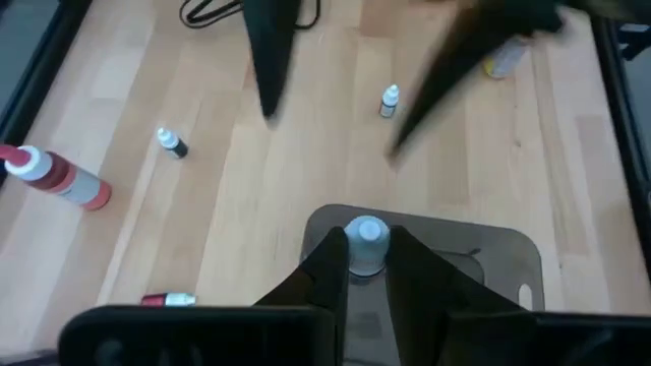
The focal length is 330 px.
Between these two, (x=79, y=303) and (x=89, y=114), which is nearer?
(x=79, y=303)

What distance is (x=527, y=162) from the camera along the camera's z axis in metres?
0.393

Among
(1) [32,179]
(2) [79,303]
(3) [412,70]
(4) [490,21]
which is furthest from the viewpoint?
(3) [412,70]

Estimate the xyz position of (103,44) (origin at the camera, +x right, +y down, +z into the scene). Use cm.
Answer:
(-30.4, -19.2, 44.0)

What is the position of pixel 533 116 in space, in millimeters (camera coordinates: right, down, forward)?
(261, -89, 416)

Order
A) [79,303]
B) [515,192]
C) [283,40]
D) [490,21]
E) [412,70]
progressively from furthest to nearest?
[412,70] → [515,192] → [79,303] → [283,40] → [490,21]

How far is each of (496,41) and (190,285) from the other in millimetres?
334

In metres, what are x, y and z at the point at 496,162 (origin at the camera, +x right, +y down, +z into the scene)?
(0.201, -0.029, 0.392)

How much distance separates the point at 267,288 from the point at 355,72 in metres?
0.289

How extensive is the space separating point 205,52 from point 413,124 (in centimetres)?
39.0

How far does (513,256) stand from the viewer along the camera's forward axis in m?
0.303

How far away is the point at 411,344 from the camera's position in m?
0.069

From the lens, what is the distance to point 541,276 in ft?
0.956

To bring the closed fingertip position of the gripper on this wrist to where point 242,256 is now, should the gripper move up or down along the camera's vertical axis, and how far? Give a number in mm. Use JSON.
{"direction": "down", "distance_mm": 55}

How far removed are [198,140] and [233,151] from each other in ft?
0.148

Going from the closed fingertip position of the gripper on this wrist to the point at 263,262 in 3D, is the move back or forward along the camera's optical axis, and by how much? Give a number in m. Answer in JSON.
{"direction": "forward", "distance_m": 0.235}

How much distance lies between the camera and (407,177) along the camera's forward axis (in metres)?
0.383

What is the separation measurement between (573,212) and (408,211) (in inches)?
7.49

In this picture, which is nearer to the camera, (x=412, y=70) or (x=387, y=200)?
(x=387, y=200)

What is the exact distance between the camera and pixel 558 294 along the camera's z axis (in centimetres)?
34.0

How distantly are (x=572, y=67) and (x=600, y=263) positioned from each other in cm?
26.7

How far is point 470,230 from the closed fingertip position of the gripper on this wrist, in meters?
0.219

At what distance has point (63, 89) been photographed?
0.412 meters

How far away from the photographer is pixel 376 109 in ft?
1.361

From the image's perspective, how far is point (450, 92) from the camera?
0.420 ft

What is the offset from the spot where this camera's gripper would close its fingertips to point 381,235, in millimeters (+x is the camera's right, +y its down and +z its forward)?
(6, -4, -10)

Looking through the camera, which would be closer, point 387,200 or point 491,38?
point 491,38
